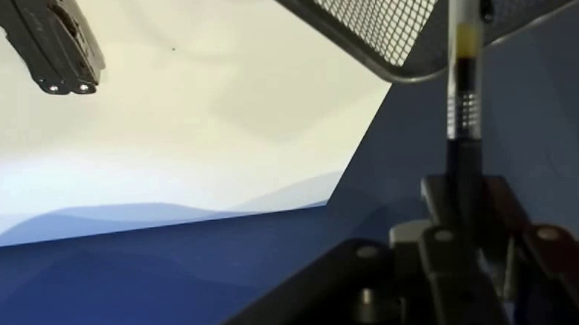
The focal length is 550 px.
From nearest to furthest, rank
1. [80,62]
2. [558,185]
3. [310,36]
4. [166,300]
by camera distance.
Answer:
[80,62] < [310,36] < [166,300] < [558,185]

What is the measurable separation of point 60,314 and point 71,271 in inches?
1.68

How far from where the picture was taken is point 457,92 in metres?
0.156

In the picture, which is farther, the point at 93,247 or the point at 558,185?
the point at 558,185

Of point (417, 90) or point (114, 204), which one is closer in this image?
point (114, 204)

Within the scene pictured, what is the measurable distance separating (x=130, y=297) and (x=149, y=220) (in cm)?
7.9

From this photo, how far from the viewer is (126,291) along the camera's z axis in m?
0.584

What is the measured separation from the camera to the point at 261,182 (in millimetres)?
553

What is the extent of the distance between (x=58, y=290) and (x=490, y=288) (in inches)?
21.94

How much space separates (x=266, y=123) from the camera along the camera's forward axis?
0.449 m

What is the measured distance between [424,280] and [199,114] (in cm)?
32.3

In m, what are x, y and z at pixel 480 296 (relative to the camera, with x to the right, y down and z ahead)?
(0.034, 0.024, 0.094)

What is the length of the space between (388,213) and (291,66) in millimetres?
327

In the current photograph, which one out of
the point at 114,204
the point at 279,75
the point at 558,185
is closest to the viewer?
the point at 279,75

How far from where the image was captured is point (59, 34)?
29.2 cm

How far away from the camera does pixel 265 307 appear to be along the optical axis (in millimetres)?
103

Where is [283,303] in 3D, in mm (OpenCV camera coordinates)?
(-1, 26, 104)

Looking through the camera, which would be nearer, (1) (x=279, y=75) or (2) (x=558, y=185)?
(1) (x=279, y=75)

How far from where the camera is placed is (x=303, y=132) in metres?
0.472

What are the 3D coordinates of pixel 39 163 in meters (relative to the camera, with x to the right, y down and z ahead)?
(-0.187, 0.000, 0.445)

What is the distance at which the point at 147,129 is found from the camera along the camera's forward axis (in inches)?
16.77

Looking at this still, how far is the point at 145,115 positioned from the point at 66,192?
0.454ft

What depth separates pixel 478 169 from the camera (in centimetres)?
15.3
